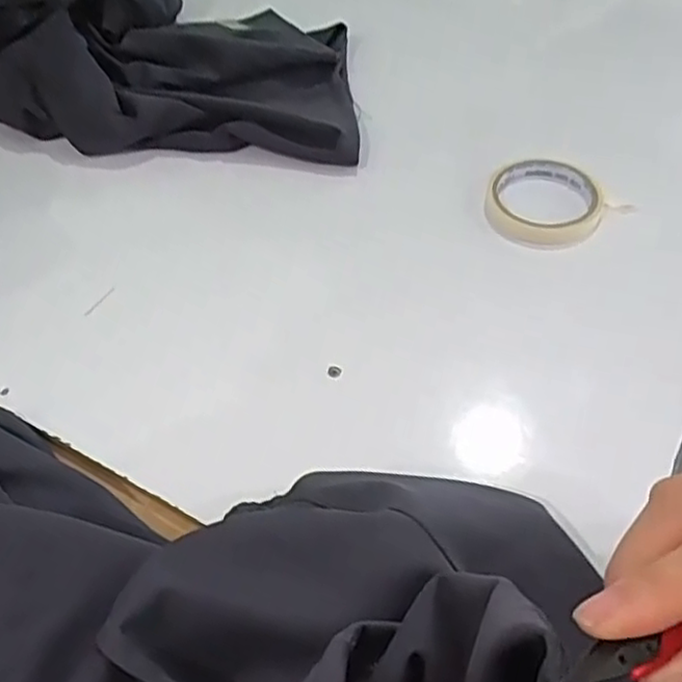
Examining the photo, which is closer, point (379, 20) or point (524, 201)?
point (524, 201)

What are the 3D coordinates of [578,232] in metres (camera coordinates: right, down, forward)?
(0.181, -0.083, 0.547)

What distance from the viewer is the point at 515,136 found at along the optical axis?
4.705 feet

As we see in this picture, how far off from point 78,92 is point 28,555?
17.91 inches

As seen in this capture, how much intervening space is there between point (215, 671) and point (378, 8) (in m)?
1.157

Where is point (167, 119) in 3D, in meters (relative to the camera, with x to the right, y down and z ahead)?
(-0.156, -0.200, 0.645)

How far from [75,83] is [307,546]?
52.9 centimetres

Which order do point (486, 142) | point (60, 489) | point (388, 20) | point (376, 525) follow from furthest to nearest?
point (486, 142) > point (388, 20) > point (60, 489) > point (376, 525)

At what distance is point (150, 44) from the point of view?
28.15 inches

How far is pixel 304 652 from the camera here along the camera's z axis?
29.2cm

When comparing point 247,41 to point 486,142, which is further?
point 486,142

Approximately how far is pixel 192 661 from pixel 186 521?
0.439ft

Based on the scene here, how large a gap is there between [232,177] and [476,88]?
0.833 meters

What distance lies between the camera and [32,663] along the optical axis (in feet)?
1.118

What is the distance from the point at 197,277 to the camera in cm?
67.5

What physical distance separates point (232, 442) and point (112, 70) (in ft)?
1.252

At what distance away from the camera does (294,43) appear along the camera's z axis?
71.5cm

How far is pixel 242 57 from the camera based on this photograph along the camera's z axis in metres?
0.715

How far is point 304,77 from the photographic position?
0.701 meters

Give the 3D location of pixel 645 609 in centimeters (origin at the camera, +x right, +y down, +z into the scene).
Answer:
(7.9, 7.0, 18.5)

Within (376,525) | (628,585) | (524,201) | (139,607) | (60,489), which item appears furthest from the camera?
(524,201)

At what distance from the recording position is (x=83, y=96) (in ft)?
2.155

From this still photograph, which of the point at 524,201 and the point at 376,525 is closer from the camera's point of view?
the point at 376,525
